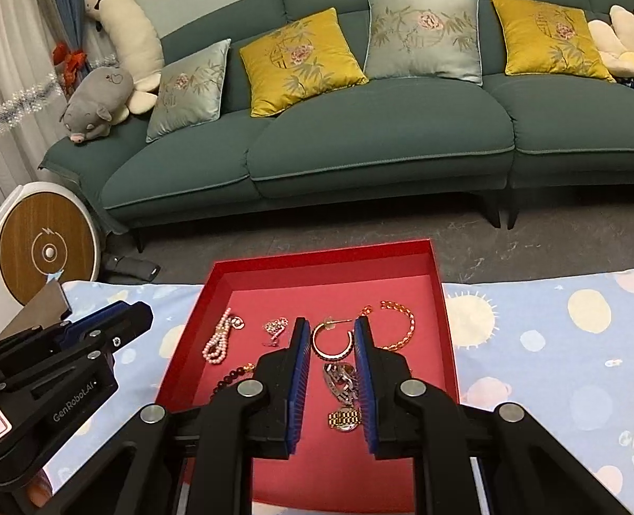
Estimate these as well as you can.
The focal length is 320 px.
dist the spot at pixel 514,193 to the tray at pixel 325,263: 30.2 inches.
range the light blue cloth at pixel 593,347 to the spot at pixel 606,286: 3.2 inches.
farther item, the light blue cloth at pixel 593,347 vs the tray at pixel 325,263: The tray.
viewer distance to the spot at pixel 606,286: 9.4 inches.
